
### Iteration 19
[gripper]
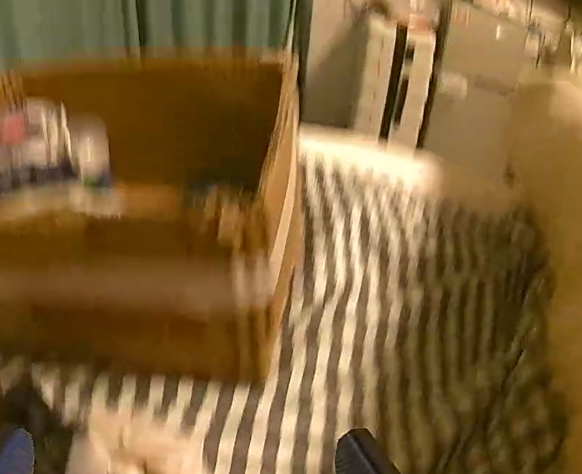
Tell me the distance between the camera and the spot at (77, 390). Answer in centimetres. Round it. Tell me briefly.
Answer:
Estimated at 25 centimetres.
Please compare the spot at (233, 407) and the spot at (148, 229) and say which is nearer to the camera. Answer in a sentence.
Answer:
It's the spot at (148, 229).
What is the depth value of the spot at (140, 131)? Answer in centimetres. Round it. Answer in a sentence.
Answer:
Its depth is about 36 centimetres.

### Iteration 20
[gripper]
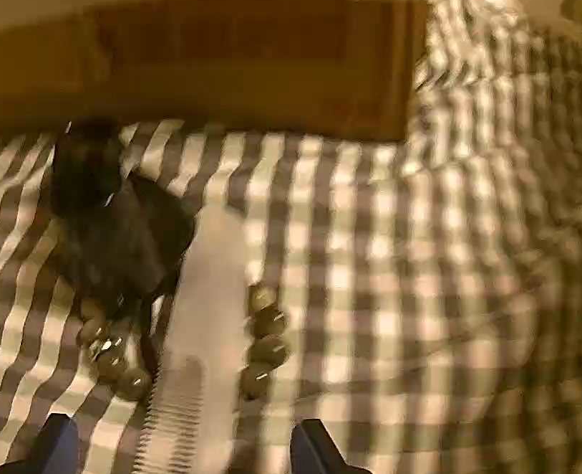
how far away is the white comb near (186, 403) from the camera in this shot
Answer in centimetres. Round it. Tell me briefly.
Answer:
13 centimetres from the camera.
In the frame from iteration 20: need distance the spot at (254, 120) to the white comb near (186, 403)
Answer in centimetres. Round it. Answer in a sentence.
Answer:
I get 14 centimetres.
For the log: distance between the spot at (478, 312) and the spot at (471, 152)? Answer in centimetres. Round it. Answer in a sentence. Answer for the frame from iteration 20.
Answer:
It's about 11 centimetres.
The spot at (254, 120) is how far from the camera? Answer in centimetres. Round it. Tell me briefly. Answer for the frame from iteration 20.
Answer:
22 centimetres.
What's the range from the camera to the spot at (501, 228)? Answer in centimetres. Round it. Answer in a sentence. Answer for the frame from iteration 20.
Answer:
Its depth is about 20 centimetres.
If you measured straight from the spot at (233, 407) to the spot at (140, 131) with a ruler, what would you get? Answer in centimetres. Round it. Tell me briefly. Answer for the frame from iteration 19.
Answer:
Close to 25 centimetres.
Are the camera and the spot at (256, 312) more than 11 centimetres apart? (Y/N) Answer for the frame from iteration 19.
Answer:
Y
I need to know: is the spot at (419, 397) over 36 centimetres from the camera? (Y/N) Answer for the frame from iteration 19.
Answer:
N
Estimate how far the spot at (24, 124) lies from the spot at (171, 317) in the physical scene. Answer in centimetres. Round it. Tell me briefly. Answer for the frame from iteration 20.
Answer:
Approximately 16 centimetres.
